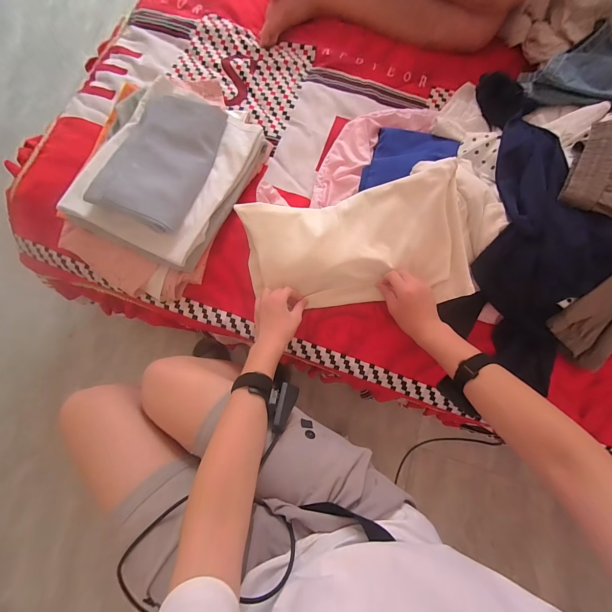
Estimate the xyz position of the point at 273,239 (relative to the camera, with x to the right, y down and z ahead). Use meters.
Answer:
(-0.061, -0.126, 0.548)

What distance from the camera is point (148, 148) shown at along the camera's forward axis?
518 mm

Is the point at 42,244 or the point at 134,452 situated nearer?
the point at 134,452

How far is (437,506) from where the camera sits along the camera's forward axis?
0.929 m

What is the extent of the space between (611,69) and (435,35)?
355 millimetres

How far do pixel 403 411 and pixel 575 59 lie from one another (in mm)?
963

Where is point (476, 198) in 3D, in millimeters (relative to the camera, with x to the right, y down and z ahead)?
(300, -189, 508)

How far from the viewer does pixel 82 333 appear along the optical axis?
1.020 metres

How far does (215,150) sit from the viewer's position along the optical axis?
1.854 ft

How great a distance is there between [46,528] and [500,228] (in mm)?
1525

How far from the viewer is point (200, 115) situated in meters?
0.556

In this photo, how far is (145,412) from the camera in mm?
472

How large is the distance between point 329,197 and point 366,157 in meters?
0.113

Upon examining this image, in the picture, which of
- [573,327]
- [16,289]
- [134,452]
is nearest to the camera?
[134,452]

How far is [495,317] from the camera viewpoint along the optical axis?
0.563m

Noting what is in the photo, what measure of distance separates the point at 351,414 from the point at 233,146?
86.9cm

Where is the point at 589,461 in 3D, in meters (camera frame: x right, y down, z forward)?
(0.287, 0.158, 0.293)

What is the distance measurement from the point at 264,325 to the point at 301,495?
256 mm

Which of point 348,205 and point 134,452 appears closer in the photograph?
point 134,452

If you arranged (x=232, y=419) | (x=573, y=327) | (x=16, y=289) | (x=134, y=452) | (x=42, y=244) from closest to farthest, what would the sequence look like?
(x=232, y=419) → (x=134, y=452) → (x=573, y=327) → (x=42, y=244) → (x=16, y=289)

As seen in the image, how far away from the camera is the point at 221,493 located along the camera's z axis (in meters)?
0.321

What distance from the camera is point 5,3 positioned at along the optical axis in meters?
1.187

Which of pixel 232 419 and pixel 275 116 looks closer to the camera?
pixel 232 419
